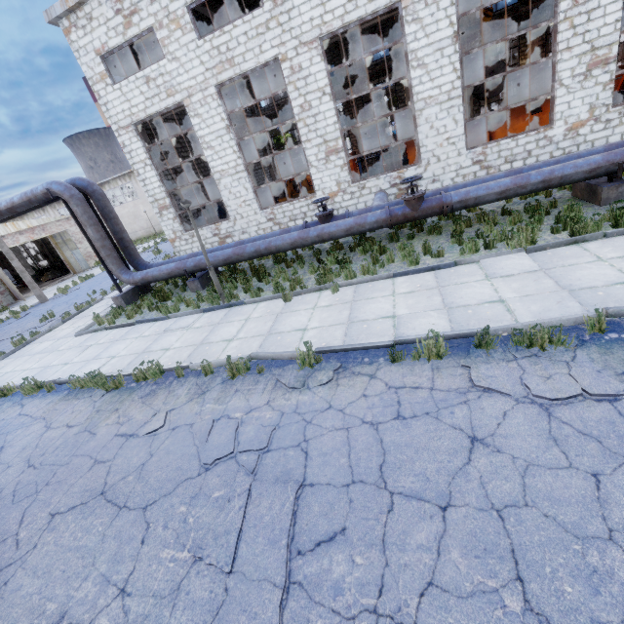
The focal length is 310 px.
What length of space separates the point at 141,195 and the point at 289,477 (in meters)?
44.1

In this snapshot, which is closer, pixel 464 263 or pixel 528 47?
pixel 464 263

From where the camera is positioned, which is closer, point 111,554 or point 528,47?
point 111,554

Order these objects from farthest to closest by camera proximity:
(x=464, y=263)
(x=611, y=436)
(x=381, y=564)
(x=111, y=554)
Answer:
(x=464, y=263)
(x=111, y=554)
(x=611, y=436)
(x=381, y=564)

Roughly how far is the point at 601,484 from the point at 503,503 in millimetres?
887

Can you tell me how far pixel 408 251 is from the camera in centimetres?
934

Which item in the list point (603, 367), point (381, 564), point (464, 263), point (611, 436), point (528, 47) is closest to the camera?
point (381, 564)

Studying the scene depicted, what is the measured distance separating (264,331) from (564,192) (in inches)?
415

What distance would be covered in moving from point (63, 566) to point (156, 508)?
1.12m

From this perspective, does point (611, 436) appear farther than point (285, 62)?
No

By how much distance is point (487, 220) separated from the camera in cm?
929

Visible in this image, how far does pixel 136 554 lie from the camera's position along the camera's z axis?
3.63m

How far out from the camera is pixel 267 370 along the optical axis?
6.17 m

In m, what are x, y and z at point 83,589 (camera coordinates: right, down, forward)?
(-2.53, 3.07, 3.46)

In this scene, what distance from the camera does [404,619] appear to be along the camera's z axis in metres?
2.49

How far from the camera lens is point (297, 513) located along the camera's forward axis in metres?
3.49

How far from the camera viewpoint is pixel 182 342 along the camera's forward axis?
28.0 feet

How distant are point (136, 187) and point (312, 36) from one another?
35.3 m

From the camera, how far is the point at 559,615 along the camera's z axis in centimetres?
227

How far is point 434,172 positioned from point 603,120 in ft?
18.0

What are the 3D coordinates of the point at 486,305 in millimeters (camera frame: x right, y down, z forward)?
(3292, -120, 5902)

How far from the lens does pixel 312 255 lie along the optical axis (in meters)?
12.2

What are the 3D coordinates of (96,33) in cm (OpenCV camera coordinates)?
(-877, -1130, 1266)
